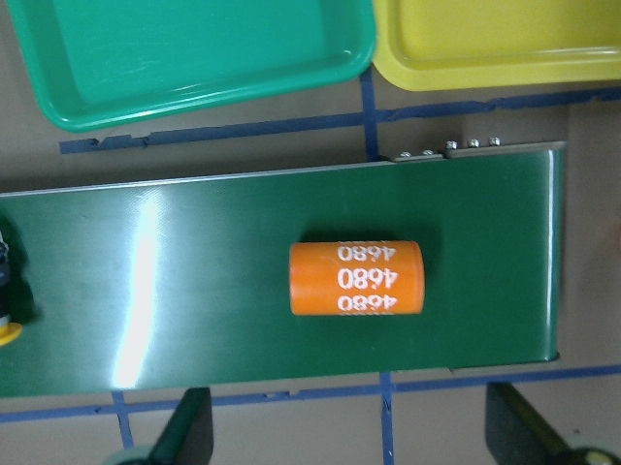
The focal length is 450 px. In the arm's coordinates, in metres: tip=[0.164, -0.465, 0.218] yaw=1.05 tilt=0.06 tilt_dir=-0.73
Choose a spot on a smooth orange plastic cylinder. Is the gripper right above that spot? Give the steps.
Smooth orange plastic cylinder: pixel (337, 278)
Spot straight below the gripper: (334, 294)
Gap right in the picture ≈ 0.003 m
Gap up in the picture ≈ 0.010 m
Picture right, in the arm's axes = (cos(yaw), sin(yaw)) = (cos(1.05), sin(1.05)) = (0.498, 0.867)
Picture up, in the arm's axes = (-sin(yaw), cos(yaw)) = (-0.867, 0.498)
Move = gap right * picture right + gap up * picture up = 0.003 * (0.498, 0.867) + 0.010 * (-0.867, 0.498) = (-0.007, 0.008) m
Target = tip + move = (0.164, -0.465) + (-0.007, 0.008) = (0.157, -0.457) m
Length of the move = sqrt((-0.007)^2 + 0.008^2) = 0.011 m
Lined up (within 0.02 m)? 0.011 < 0.02, so yes
